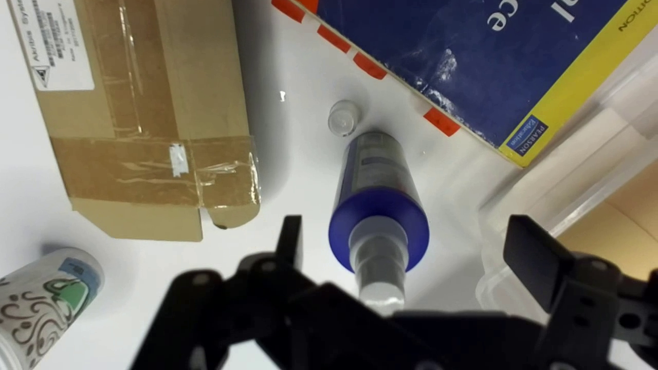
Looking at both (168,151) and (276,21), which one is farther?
(276,21)

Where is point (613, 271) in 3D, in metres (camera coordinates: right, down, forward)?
(0.084, 0.026, 0.113)

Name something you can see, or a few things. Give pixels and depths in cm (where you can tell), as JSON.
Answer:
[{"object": "paper cup", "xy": [49, 303], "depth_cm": 30.3}, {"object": "storage bin", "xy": [573, 183]}]

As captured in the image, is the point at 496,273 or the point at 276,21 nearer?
the point at 496,273

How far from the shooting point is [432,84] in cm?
25.2

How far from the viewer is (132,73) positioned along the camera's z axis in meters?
0.245

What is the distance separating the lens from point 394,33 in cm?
24.3

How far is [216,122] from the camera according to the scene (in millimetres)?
252

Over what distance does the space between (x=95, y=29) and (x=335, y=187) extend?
8.02 inches

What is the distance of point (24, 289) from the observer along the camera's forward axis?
29.6 centimetres

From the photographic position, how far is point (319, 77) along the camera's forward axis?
29.6 cm

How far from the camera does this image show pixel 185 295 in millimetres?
101

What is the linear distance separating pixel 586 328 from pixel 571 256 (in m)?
0.051

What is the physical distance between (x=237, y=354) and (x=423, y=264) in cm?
22.4

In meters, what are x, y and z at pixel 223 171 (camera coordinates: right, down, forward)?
(-0.077, -0.010, 0.267)

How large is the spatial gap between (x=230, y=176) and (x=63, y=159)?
0.130 metres

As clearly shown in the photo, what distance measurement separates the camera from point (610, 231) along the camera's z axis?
0.252 meters

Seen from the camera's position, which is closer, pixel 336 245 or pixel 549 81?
pixel 336 245
